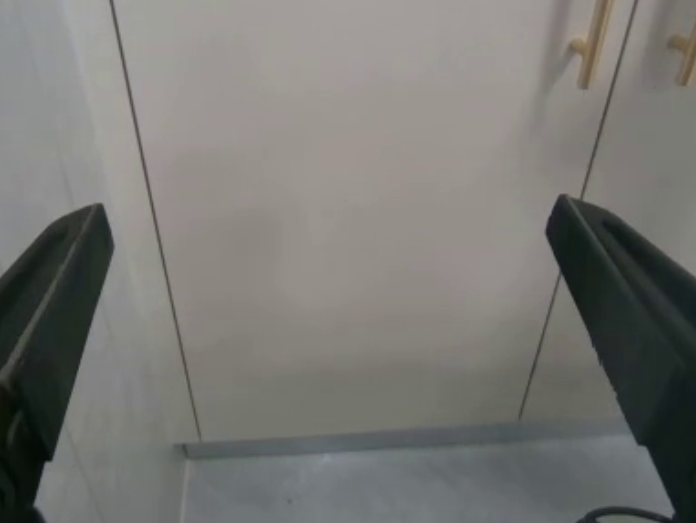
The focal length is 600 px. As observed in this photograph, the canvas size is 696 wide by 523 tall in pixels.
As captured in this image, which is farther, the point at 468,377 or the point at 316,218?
the point at 468,377

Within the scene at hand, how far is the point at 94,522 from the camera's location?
1.383 feet

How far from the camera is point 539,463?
2.844 ft

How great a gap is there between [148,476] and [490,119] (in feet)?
1.571

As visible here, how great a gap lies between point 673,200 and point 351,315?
33.0 cm

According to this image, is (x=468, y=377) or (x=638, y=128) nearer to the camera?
(x=638, y=128)

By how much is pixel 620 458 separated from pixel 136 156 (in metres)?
0.787

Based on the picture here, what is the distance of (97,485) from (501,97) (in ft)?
1.423

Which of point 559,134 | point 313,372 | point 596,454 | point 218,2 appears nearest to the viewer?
point 218,2

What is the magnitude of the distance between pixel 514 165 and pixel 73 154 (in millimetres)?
361

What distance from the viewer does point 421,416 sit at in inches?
29.43

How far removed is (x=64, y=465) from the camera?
0.370 meters

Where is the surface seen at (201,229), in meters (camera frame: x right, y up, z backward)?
(-0.127, 0.028, -0.505)

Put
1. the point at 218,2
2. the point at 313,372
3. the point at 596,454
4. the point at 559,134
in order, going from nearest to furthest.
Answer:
the point at 218,2, the point at 559,134, the point at 313,372, the point at 596,454

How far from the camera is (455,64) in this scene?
1.481ft

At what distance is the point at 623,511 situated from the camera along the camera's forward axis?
0.802m

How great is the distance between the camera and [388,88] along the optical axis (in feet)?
1.482

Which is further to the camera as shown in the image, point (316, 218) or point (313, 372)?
point (313, 372)

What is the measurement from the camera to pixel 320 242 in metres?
0.542

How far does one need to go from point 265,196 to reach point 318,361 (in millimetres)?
233

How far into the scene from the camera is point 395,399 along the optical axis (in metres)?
0.720

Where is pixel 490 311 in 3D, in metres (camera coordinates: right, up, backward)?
(0.149, -0.053, -0.650)

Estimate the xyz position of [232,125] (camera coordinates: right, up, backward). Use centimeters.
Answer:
(-8.9, 10.4, -44.6)
